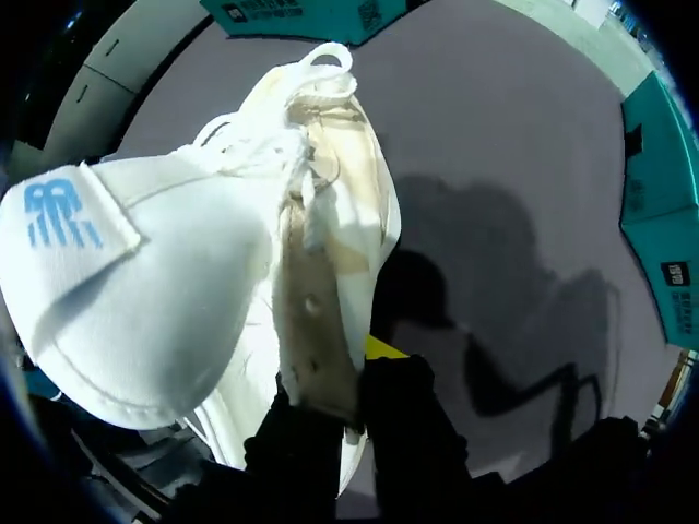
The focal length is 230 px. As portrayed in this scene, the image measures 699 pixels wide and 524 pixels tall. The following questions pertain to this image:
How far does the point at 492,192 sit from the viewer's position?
0.17 metres

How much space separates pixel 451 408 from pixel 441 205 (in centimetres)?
18.8

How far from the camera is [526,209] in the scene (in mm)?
165

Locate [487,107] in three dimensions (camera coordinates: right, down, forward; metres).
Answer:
(0.137, -0.149, 0.176)

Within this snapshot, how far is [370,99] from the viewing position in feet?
0.66

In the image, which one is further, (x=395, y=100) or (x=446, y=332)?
(x=395, y=100)

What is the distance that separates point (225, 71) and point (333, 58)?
0.21 meters

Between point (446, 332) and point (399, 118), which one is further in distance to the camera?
point (399, 118)

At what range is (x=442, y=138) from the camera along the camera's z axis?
185 millimetres

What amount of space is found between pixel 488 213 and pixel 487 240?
0.02 meters

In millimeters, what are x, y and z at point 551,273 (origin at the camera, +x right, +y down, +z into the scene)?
(180, 20, 155)

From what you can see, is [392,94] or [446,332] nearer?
[446,332]

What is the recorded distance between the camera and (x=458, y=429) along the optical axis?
162 mm

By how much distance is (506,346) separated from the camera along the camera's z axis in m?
0.16

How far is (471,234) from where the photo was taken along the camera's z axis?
176mm

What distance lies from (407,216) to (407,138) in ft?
0.25

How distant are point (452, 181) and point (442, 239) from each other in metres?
0.05

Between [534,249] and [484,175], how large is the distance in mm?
81

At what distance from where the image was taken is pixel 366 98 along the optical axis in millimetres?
203

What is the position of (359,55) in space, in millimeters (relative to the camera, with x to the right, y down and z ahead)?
(6, -243, 210)

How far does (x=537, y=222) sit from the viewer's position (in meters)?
0.16
